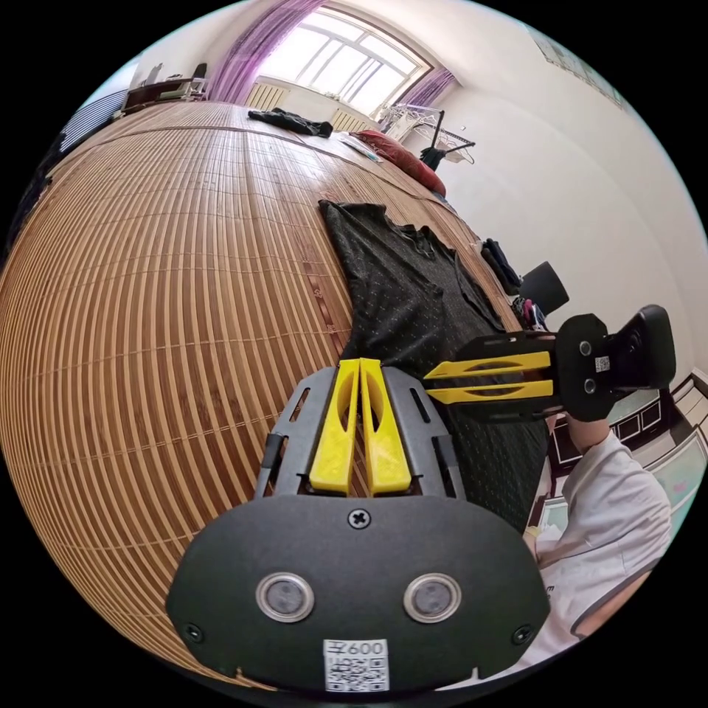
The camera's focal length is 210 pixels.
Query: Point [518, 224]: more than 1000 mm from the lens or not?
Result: yes
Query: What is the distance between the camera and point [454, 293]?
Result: Roughly 48.7 cm.
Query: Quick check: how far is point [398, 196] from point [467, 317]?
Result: Approximately 56.1 cm.
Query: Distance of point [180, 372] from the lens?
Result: Looks like 12.3 cm.
